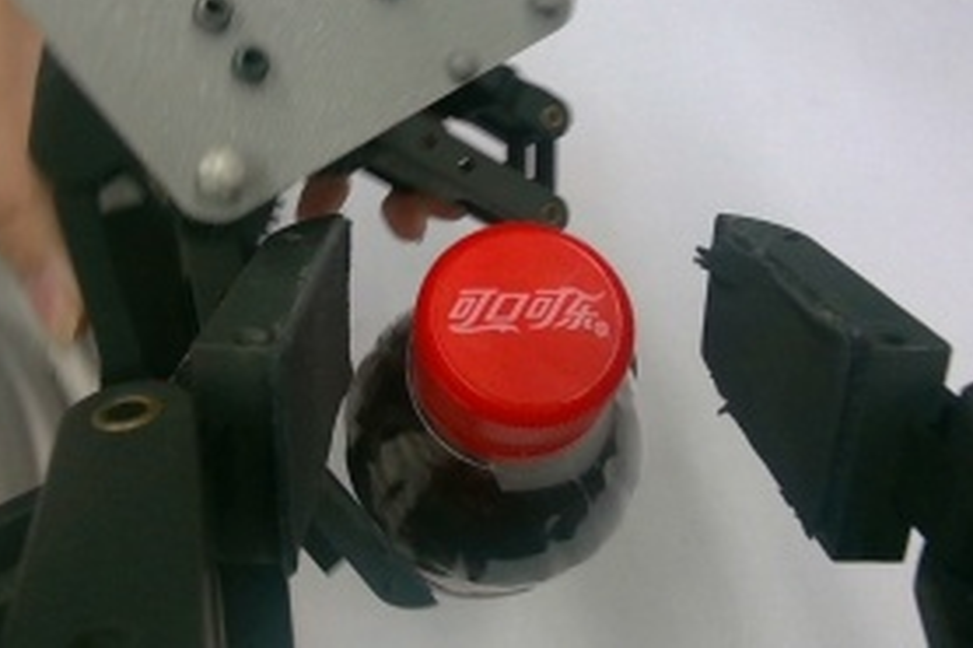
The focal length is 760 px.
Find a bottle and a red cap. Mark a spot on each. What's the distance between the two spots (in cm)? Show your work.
Bottle: pixel (495, 446), depth ~ 11.2 cm
Red cap: pixel (519, 359), depth ~ 10.6 cm
Difference in the image plane ~ 1.4 cm
Depth difference = 11.2 - 10.6 = 0.6 cm
Straight-line distance = sqrt(difference in the image plane**2 + depth difference**2) = sqrt(1.4**2 + 0.6**2) = 1.5 cm
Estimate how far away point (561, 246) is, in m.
0.11
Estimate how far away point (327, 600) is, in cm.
26.8
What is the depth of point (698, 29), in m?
0.38
